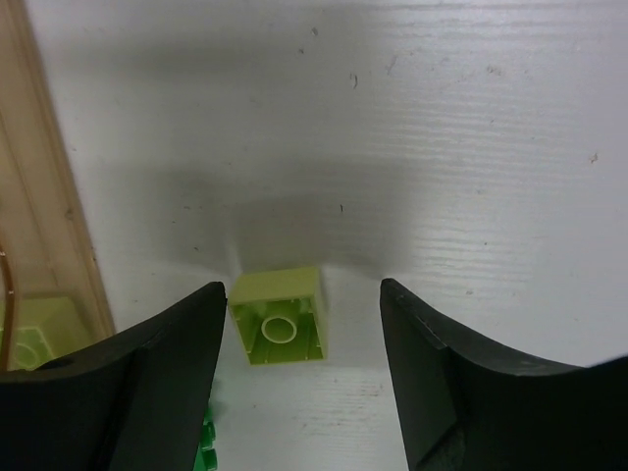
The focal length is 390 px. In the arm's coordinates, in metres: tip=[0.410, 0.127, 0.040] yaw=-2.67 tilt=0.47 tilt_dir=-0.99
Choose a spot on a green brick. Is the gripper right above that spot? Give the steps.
Green brick: at (276, 306)
Spot straight below the gripper: (302, 288)
Gap right in the picture ~ -0.009 m
Gap up in the picture ~ -0.003 m
Picture right, in the arm's axes = (cos(yaw), sin(yaw)) = (cos(-2.67), sin(-2.67)) = (-0.891, -0.454)
Picture up, in the arm's axes = (-sin(yaw), cos(yaw)) = (0.454, -0.891)
Move = gap right * picture right + gap up * picture up = -0.009 * (-0.891, -0.454) + (-0.003) * (0.454, -0.891) = (0.007, 0.007) m
New position = tip + move = (0.410, 0.127) + (0.007, 0.007) = (0.417, 0.134) m
Length of the move = sqrt(0.007**2 + 0.007**2) = 0.010 m
Lined up (within 0.02 m)? 0.010 < 0.02, so yes
